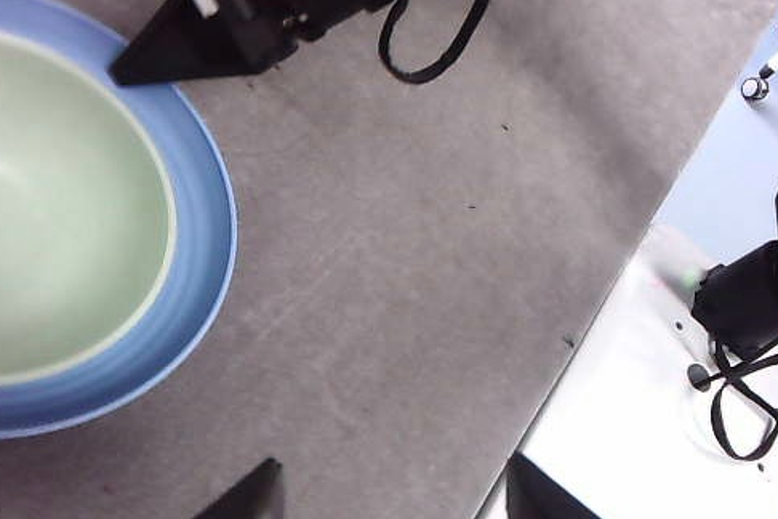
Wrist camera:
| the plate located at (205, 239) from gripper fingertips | 23.3 centimetres. |
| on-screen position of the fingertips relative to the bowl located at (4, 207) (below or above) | Below. |
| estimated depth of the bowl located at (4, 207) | 31.5 centimetres. |
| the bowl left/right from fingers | 17.1 centimetres left. |
